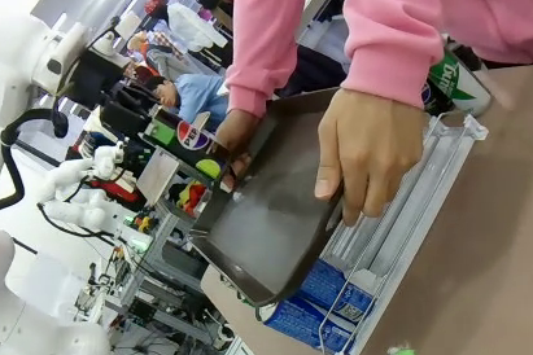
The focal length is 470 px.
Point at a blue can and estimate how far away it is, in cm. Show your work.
Position in the image: (322, 285)
Edges: (329, 309), (346, 280)
Span in the image = sqrt((346 - 329)**2 + (309 - 280)**2) = 34 px
True span ~ 4.2 cm
Distance from the camera = focal length * true span / span in the image = 470 * 4.2 / 34 = 58.1 cm
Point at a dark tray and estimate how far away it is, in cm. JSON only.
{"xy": [265, 232], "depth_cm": 65.2}
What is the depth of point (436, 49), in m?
0.418
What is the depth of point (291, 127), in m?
0.740
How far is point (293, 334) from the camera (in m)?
0.587
